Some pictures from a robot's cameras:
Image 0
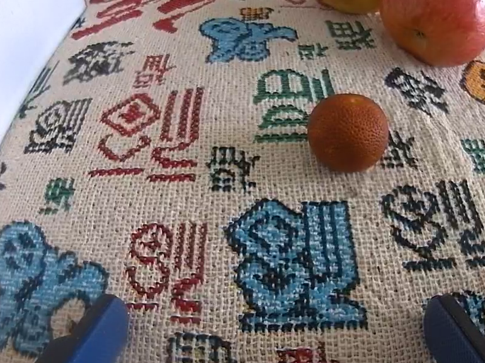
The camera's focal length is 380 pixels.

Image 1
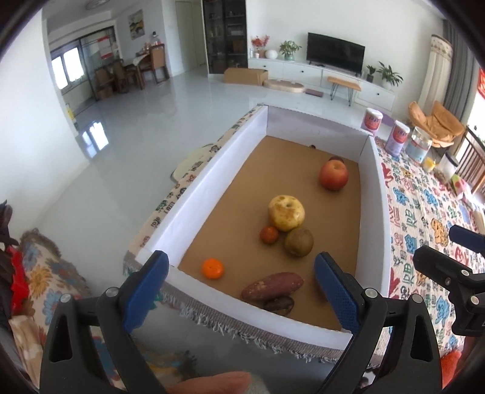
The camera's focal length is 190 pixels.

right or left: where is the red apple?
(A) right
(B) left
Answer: A
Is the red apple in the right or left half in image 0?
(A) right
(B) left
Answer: A
